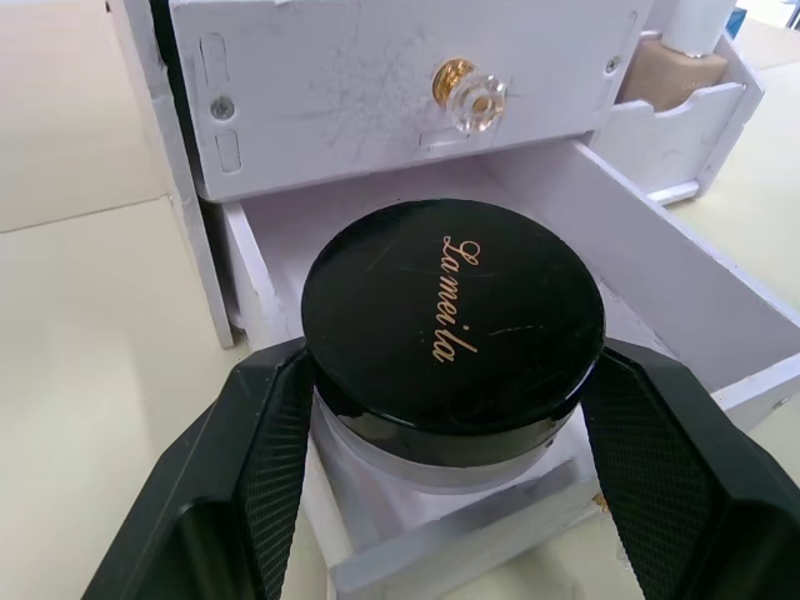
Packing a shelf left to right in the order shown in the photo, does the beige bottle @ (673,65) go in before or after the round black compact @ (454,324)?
After
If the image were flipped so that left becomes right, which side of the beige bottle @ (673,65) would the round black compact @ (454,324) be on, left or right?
Right
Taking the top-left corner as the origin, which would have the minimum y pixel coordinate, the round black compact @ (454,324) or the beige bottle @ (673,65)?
The beige bottle
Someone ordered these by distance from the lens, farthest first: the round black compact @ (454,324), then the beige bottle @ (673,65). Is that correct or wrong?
Wrong
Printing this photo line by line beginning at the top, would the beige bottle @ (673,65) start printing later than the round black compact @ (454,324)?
No
